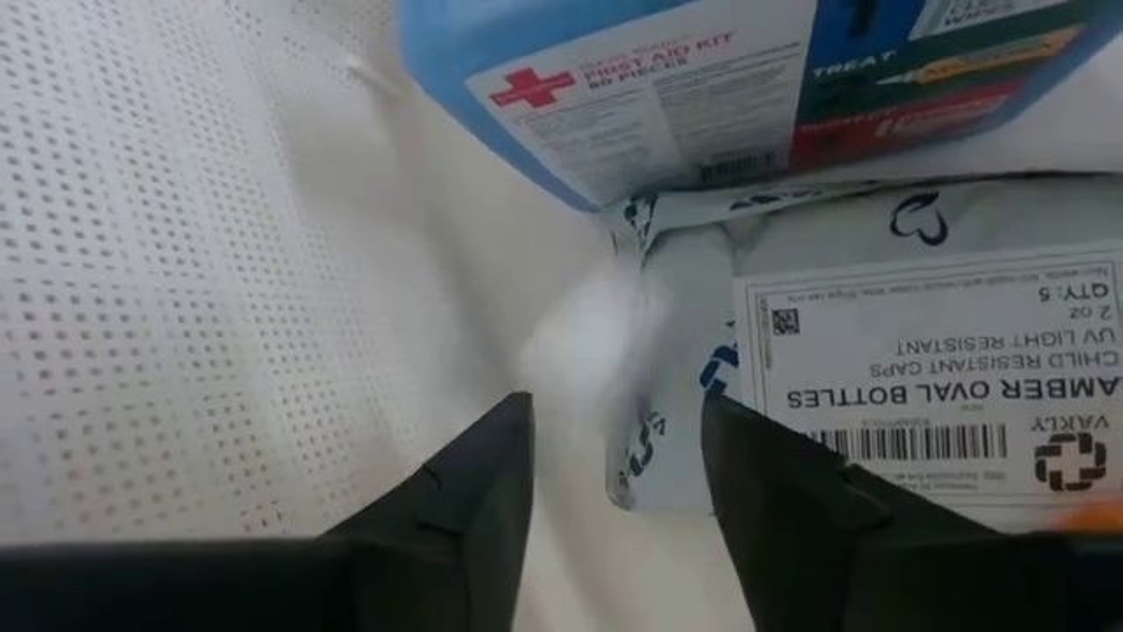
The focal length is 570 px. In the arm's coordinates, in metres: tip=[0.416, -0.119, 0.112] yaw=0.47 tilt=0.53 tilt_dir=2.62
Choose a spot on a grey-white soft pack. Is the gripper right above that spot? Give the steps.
Grey-white soft pack: pixel (913, 353)
Spot straight below the gripper: (676, 393)
Gap right in the picture ≈ 0.065 m
Gap up in the picture ≈ 0.012 m
Picture right, in the arm's axes = (cos(yaw), sin(yaw)) = (cos(0.47), sin(0.47)) = (0.892, 0.453)
Picture up, in the arm's axes = (-sin(yaw), cos(yaw)) = (-0.453, 0.892)
Move = gap right * picture right + gap up * picture up = 0.065 * (0.892, 0.453) + 0.012 * (-0.453, 0.892) = (0.053, 0.040) m
Goal = tip + move = (0.416, -0.119) + (0.053, 0.040) = (0.469, -0.079) m
Length of the move = sqrt(0.053^2 + 0.040^2) = 0.066 m
Lined up (within 0.02 m)? 0.066 >= 0.02, so no
